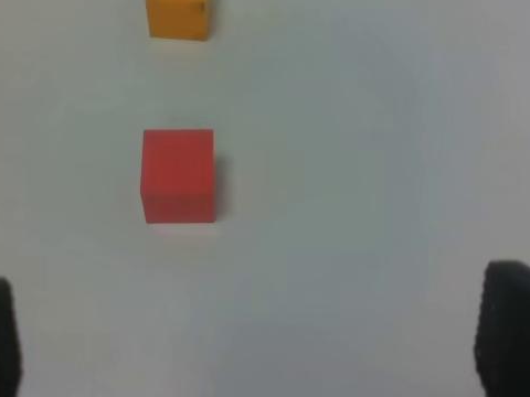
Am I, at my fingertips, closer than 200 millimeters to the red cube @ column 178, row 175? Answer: No.
